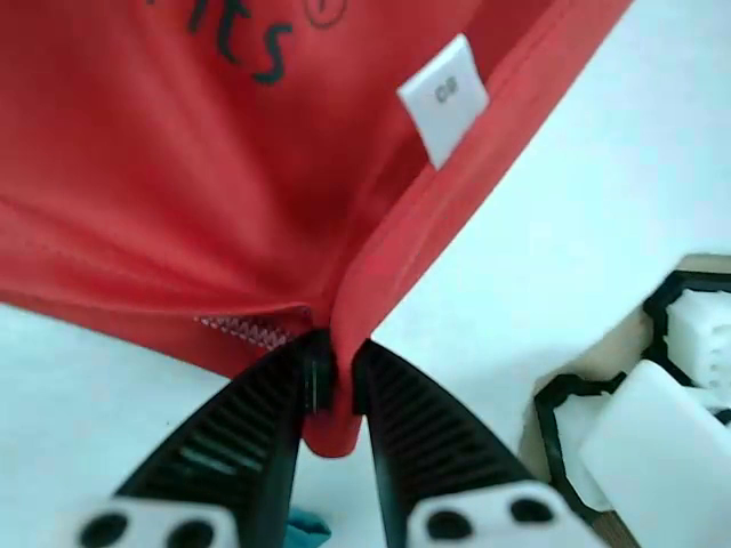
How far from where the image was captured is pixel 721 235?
0.177m

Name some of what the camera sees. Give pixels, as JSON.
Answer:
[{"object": "white label", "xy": [442, 97]}]

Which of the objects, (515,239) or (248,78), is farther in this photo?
(515,239)

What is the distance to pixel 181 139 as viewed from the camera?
11.8 cm

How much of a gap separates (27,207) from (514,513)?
11.8 centimetres

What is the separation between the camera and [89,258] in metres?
0.124

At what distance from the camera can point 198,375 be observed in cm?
15.6

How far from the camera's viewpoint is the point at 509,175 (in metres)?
0.147

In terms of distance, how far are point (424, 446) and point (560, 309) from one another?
10.2 cm

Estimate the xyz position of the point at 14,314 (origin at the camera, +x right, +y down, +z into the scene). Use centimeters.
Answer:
(-9.1, 1.1, 13.4)

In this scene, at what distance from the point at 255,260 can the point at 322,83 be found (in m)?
0.048

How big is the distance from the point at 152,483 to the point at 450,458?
0.049 m

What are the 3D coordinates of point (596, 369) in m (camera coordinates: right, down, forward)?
(0.091, 0.038, 0.204)

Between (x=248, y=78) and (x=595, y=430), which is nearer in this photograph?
(x=248, y=78)

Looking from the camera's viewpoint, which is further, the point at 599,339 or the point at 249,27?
the point at 599,339

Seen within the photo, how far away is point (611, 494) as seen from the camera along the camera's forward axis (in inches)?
7.14

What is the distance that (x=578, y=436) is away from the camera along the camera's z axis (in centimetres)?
19.7

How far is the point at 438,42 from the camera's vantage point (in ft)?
0.405
